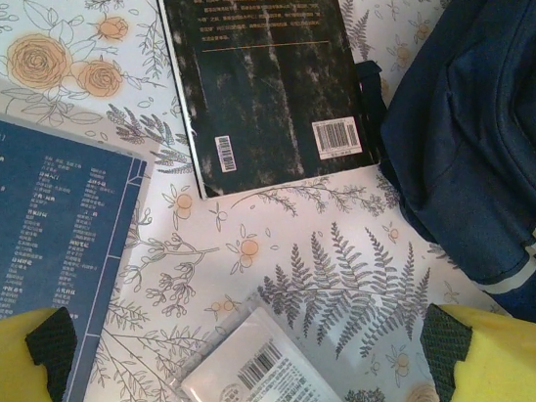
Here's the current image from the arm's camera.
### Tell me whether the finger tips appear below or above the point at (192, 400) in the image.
Above.

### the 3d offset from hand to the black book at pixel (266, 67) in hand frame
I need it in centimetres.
right: 1.6; up: 2.7; forward: 22.4

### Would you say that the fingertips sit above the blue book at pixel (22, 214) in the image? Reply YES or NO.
NO.

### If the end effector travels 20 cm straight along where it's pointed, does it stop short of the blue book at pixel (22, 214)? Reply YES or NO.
NO.

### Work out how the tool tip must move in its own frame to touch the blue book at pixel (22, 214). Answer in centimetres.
left: 13.5; down: 4.5; forward: 13.0

